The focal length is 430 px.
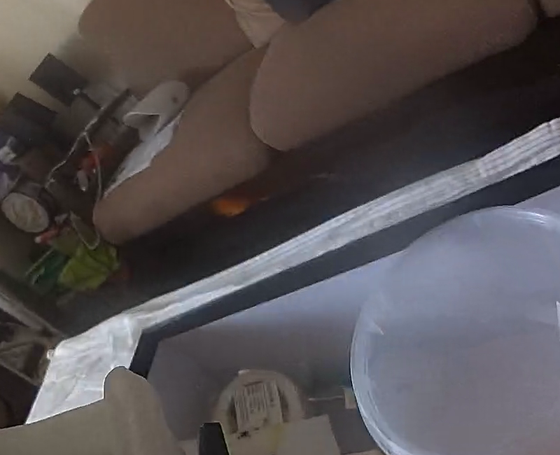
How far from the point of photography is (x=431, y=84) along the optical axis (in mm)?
735

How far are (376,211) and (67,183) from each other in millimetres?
1090

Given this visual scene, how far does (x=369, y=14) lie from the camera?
77.6 centimetres

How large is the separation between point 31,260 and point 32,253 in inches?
1.47

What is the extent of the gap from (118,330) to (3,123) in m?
1.545

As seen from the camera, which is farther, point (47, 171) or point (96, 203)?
point (47, 171)

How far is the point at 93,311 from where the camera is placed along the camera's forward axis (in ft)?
4.918

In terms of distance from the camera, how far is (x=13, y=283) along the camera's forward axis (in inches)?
53.56

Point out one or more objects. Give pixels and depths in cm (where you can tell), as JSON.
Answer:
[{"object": "tissue", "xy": [139, 426]}, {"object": "clear plastic lid", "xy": [486, 343]}, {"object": "beige sofa", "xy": [388, 49], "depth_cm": 73.1}, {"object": "box", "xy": [388, 218]}]

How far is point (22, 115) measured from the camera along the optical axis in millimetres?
1577

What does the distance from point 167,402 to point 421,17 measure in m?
0.747

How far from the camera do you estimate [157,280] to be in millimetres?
1304

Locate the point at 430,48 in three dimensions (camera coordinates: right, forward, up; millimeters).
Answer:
(281, 694, 323)

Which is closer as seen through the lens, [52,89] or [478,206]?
[478,206]

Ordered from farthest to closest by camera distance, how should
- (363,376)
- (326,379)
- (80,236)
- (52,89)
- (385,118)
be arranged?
(52,89)
(80,236)
(385,118)
(326,379)
(363,376)

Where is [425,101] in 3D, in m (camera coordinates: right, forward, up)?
(0.280, 0.759, 0.242)

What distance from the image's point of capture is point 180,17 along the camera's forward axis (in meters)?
1.236

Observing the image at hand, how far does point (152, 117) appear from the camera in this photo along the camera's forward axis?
127.0 centimetres
